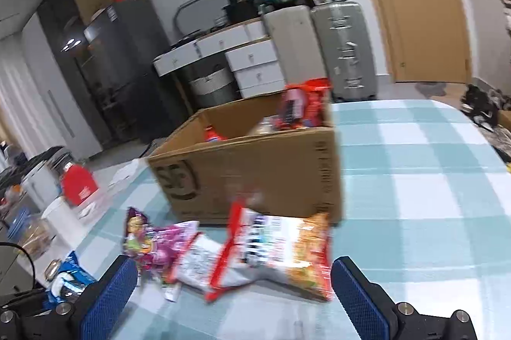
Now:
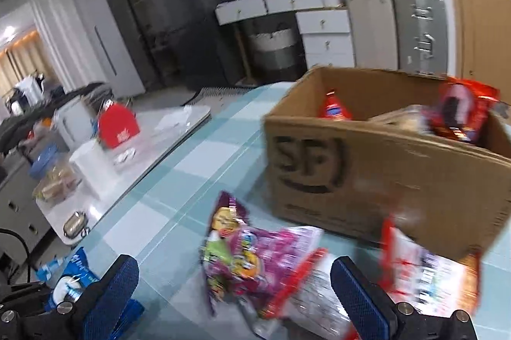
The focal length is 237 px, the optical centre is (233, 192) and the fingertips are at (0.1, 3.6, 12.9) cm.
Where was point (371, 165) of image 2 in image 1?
[209, 170]
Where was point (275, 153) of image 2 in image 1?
[160, 178]
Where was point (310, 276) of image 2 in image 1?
[189, 249]
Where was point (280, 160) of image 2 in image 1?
[164, 182]
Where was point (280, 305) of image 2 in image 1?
[170, 271]
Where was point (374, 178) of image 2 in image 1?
[215, 178]
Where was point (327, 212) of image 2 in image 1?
[205, 210]
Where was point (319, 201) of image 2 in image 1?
[197, 203]
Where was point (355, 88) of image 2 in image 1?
[226, 119]
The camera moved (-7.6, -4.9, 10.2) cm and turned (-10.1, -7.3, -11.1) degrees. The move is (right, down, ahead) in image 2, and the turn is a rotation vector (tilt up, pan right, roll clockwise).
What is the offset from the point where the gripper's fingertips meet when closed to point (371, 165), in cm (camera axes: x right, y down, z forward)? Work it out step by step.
Match in image 1: (209, 170)
Lens distortion: too large to triangulate
Estimated depth: about 13.4 cm
Right of the camera: about 8.9 cm
Down from the camera: about -1.8 cm
Offset = (right, down, depth) - fingertips = (8.9, -1.8, 13.4) - (0.1, 3.6, 12.9) = (8.8, -5.4, 0.5) cm
If I closed now, would that point be between the fingertips? no
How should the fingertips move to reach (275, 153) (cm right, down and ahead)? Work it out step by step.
Match in image 1: (160, 178)
Lens distortion: small
Corrected for the turn = (160, 178) rotated by (10.1, 7.3, 11.1) degrees = (198, 125)
Disparity in x = 198 - 275 = -77 px
Pixels from centre = 198 - 233 = -35 px
Depth = (focal length * move right - pixels from centre * move ahead) / disparity = (237 * (-7.6) - (-35) * 10.2) / (-77) = (-1801.2 - (-357)) / (-77) = -1444.2 / (-77) = 18.8 cm
Right of the camera = (x - centre x) * depth / focal length = (275 - 233) * 18.8 / 237 = 3.3 cm
Down from the camera = (y - centre y) * depth / focal length = (153 - 192) * 18.8 / 237 = -3.1 cm
Offset = (right, down, depth) - fingertips = (3.3, -3.1, 18.8) - (0.1, 3.6, 12.9) = (3.2, -6.7, 5.9) cm
If I closed now, would that point be between the fingertips? no
